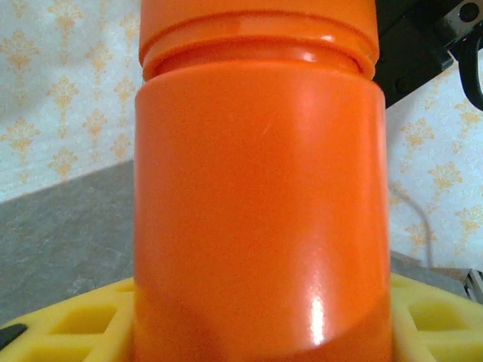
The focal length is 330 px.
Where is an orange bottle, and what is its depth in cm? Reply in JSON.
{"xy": [262, 256], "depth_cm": 4.8}
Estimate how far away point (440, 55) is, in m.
0.12
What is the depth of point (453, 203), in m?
0.60
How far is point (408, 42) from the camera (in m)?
0.12
